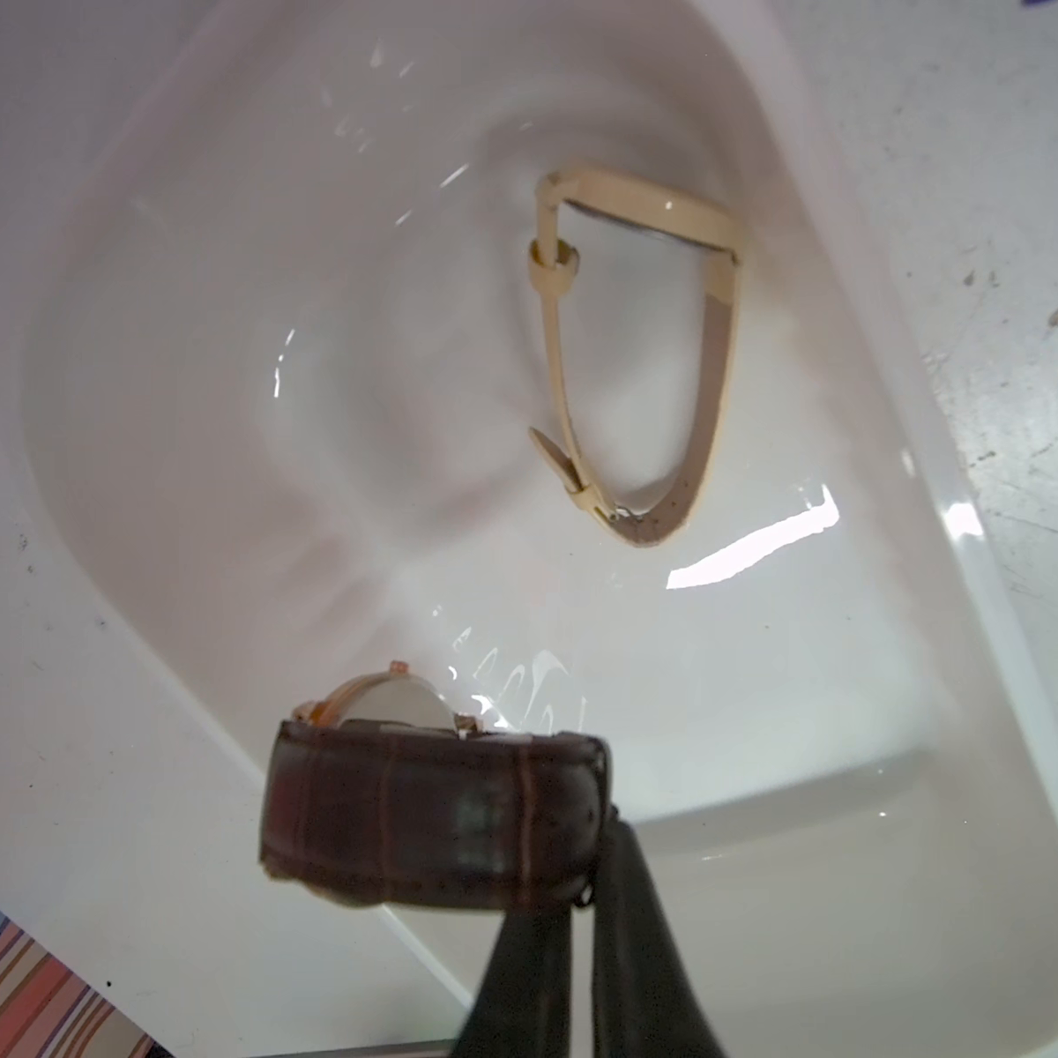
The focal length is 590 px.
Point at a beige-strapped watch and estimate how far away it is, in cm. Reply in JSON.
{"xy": [606, 192], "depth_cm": 10.6}
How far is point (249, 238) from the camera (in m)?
0.156
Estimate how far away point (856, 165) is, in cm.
12.4
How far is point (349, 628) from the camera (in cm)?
20.7
